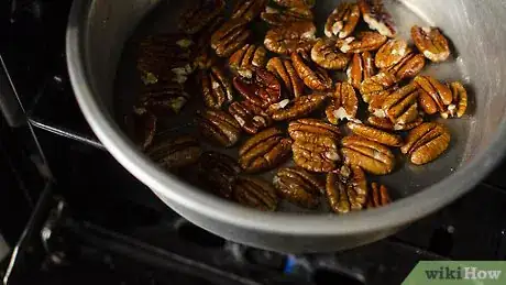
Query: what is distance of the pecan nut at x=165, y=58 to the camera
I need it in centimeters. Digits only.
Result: 56.7
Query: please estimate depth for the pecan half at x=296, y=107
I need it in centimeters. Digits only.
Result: 54.9
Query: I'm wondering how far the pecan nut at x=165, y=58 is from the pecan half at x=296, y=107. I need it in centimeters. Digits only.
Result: 7.7
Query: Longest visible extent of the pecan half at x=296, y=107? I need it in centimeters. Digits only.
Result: 3.1
